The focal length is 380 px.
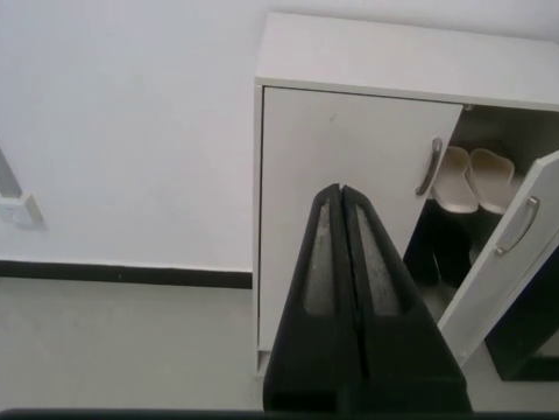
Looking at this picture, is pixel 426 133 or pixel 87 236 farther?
pixel 87 236

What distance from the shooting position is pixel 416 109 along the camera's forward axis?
0.499 metres

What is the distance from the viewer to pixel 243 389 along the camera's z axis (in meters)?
1.041

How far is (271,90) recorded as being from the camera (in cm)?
47.7

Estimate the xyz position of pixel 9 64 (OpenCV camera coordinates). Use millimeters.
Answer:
(-535, -289, 800)

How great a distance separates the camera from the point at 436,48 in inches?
24.35

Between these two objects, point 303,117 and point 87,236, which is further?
point 87,236

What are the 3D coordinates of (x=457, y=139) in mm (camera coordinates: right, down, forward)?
(417, -166, 860)

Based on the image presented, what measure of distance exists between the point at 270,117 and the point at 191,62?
0.366 meters

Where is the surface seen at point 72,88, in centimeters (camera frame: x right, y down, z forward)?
(-42.9, -25.4, 82.6)

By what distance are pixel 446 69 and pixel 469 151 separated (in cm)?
35.2

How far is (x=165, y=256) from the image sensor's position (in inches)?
45.93

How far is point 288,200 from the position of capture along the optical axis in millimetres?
601

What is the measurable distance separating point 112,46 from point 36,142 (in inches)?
12.80

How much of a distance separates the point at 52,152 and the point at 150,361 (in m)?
0.602

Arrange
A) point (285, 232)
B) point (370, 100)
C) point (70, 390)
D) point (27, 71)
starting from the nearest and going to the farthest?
1. point (370, 100)
2. point (285, 232)
3. point (27, 71)
4. point (70, 390)

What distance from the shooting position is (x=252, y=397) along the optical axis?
3.372ft

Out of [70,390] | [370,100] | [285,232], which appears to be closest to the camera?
[370,100]

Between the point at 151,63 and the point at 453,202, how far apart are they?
0.645 meters

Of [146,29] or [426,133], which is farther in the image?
[146,29]

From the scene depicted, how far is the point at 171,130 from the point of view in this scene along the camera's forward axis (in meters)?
0.879

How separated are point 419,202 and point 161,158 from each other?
61.5 cm

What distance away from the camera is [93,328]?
1.138m
